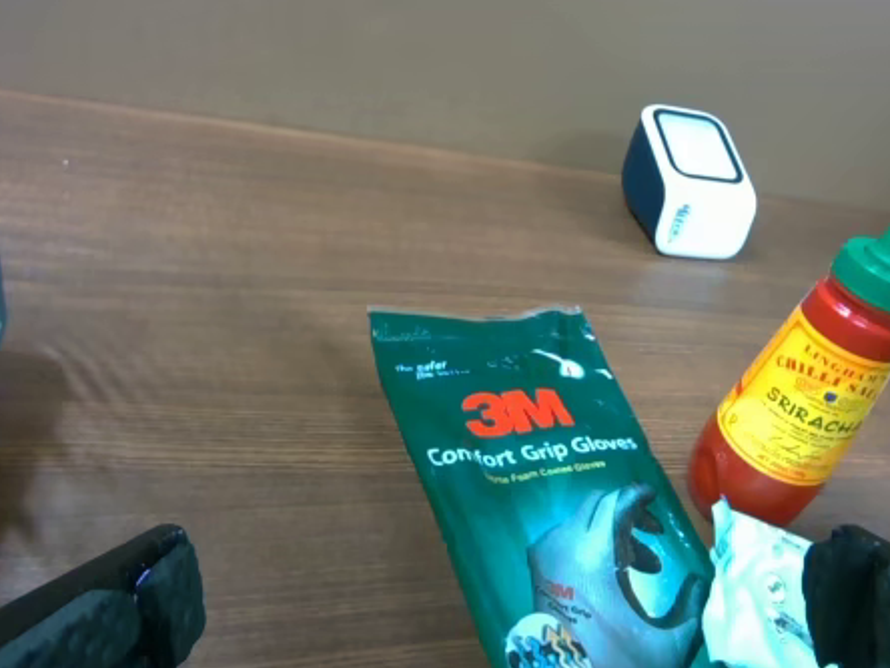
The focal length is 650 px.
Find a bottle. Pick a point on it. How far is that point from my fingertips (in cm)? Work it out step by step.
Where the fingertips would meet: pixel (506, 558), depth ≈ 9.5 cm
Bottle: pixel (784, 424), depth ≈ 29.1 cm
Ahead = object depth − fingertip depth = 29.1 − 9.5 = 19.6 cm
Right of the fingertips ≈ 12.3 cm
Down from the fingertips ≈ 0.9 cm
Straight-line distance = √(ahead² + right² + down²) = √(19.6² + 12.3² + 0.9²) = 23.2 cm
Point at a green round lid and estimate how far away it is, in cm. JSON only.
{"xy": [882, 267], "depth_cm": 25.3}
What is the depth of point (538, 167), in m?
0.632
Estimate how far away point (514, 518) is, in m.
0.285
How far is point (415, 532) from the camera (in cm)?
29.3
